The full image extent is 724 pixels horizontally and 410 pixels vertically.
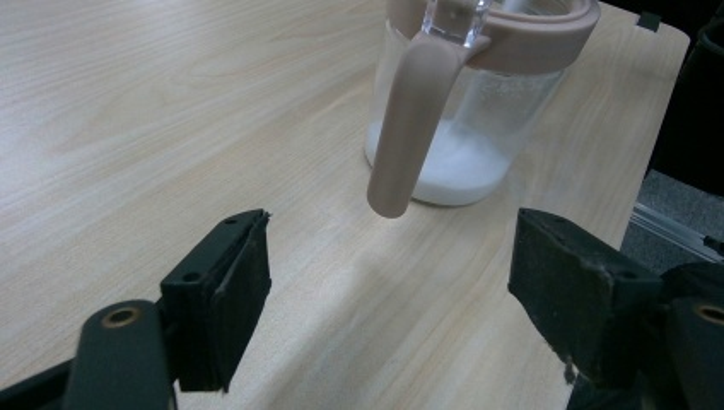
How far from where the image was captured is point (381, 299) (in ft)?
0.499

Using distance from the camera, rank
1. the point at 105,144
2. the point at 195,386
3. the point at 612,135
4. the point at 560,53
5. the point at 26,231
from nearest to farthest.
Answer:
the point at 195,386, the point at 560,53, the point at 26,231, the point at 105,144, the point at 612,135

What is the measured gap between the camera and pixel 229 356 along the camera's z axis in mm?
72

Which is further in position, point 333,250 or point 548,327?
point 333,250

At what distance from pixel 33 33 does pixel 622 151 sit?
39.2cm

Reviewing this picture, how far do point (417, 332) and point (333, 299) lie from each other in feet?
0.116

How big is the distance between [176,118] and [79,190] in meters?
0.062

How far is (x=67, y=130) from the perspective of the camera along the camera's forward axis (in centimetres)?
18.8

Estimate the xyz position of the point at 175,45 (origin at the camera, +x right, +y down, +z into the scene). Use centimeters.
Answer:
(-12.9, -11.0, 25.3)

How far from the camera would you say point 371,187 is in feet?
0.477

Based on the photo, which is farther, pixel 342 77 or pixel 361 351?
pixel 342 77

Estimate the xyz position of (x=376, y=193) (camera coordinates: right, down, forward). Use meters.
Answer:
(0.006, -0.004, 0.144)

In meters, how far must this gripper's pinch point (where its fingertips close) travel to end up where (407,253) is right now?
0.058

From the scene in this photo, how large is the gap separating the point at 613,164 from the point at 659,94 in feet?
0.412

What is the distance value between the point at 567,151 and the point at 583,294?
195 millimetres

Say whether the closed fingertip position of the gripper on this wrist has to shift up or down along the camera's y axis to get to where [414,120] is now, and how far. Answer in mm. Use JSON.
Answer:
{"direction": "up", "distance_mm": 34}

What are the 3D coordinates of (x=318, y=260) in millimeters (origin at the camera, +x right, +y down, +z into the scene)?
(-19, 24, 160)

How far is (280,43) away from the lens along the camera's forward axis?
0.275m

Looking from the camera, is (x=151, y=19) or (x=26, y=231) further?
(x=151, y=19)

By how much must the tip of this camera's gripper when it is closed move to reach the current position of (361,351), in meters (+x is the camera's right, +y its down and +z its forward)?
(-0.010, 0.047, 0.024)

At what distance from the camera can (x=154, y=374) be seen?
52mm

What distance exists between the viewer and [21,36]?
0.768ft

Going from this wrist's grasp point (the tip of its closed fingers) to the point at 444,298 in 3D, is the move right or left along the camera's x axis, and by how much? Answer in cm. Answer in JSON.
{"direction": "right", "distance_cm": 2.5}

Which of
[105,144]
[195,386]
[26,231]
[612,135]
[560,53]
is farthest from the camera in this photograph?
[612,135]

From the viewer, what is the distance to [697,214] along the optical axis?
1182 mm

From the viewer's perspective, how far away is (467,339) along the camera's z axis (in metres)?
0.146
